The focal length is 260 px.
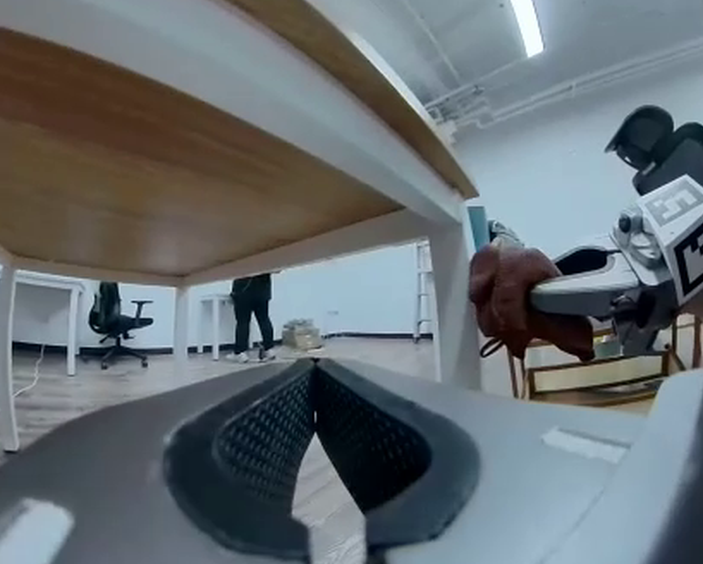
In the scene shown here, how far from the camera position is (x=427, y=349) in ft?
10.13

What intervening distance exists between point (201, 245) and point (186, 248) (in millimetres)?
55

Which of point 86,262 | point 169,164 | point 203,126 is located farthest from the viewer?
point 86,262

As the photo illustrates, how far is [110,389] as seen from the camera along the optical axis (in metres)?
1.27

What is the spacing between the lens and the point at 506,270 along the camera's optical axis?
241mm

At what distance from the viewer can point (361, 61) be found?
0.389 ft

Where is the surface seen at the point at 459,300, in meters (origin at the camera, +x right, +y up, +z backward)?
(0.135, -0.025, -0.322)

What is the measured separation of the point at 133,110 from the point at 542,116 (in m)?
4.42

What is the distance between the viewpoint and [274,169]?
234mm

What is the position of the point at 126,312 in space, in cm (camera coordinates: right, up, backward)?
(-241.3, -42.9, -223.3)

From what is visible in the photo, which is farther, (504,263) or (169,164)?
(504,263)

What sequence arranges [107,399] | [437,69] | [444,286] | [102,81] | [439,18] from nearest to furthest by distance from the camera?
[102,81]
[444,286]
[107,399]
[439,18]
[437,69]

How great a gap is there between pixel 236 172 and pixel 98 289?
2561mm

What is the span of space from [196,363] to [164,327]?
0.72 meters

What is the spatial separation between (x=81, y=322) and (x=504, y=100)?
576.8cm

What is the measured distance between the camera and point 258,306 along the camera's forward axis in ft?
9.26

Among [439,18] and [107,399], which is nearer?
[107,399]

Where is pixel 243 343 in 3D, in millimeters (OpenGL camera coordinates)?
(-1147, -691, -2664)

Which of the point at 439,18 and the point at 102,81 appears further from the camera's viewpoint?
the point at 439,18

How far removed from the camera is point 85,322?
1863 mm

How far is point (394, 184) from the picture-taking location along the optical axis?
0.622 feet

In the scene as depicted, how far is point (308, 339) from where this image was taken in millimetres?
3865

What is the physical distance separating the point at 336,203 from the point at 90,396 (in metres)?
1.87
